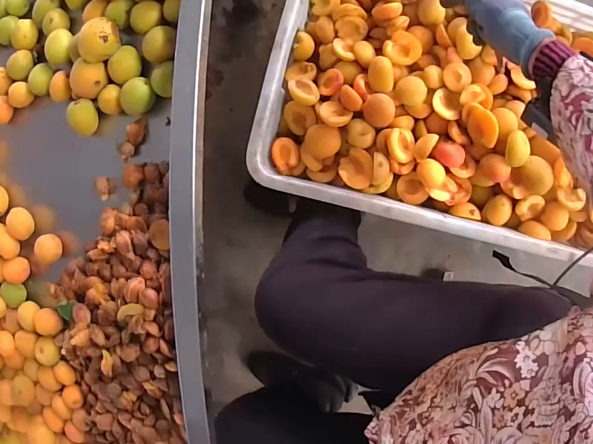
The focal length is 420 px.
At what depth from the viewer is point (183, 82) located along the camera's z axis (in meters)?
0.353

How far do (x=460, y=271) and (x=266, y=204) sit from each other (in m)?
0.377

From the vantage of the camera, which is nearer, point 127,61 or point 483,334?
point 483,334

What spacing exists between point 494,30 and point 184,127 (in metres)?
0.299

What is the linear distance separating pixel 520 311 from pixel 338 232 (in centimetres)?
22.7

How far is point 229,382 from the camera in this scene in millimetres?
854

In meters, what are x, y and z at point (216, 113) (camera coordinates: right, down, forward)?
(-0.158, -0.210, 0.788)

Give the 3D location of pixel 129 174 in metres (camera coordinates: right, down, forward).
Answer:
(-0.174, -0.048, 0.410)

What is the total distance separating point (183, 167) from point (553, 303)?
0.370 m

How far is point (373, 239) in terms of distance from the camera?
783mm

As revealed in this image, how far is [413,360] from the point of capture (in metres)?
0.369

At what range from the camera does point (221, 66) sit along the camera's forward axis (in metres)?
0.782

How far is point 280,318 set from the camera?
1.302 feet

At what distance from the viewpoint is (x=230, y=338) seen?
0.832 metres

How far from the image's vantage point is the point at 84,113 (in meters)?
0.408

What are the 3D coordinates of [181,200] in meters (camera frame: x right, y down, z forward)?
(-0.103, -0.019, 0.363)

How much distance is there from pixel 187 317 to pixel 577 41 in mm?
584

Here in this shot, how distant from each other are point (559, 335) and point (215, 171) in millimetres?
696

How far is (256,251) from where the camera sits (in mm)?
784
